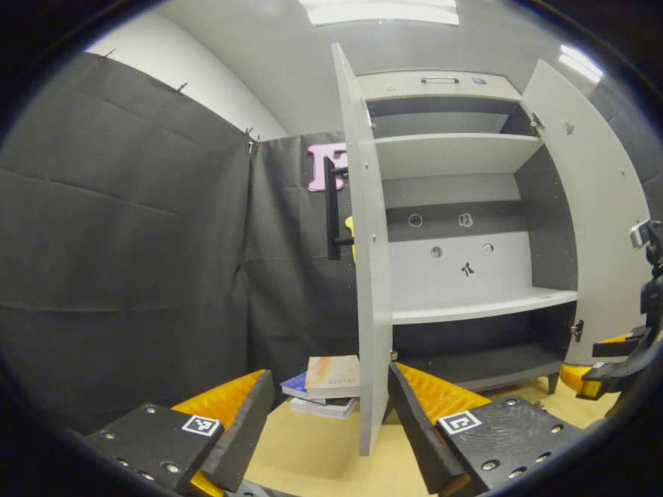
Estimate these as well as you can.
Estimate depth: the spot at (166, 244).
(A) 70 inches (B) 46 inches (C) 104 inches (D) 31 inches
(D) 31 inches
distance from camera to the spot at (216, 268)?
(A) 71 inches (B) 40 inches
(B) 40 inches
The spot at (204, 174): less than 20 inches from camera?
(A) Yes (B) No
(B) No
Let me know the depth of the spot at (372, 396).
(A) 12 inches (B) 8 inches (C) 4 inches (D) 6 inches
(B) 8 inches
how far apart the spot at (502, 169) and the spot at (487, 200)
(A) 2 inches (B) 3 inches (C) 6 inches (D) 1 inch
(C) 6 inches
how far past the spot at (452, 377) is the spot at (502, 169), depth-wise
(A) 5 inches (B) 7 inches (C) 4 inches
(B) 7 inches
